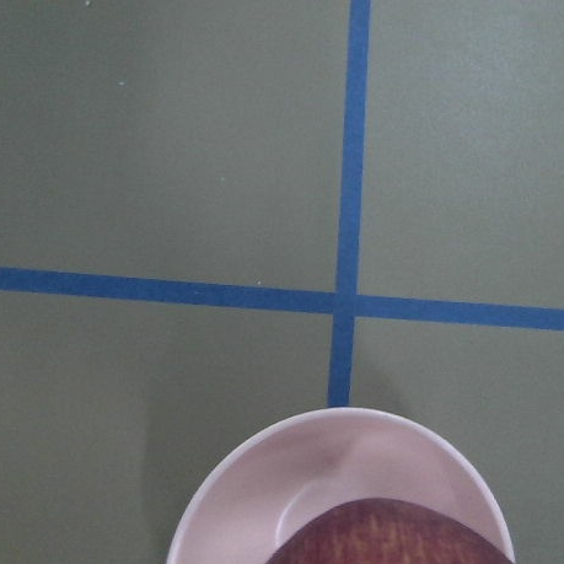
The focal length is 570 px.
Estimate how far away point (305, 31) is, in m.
0.273
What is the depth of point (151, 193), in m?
0.259
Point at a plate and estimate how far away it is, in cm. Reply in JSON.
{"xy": [320, 460], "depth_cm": 23.8}
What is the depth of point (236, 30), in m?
0.270
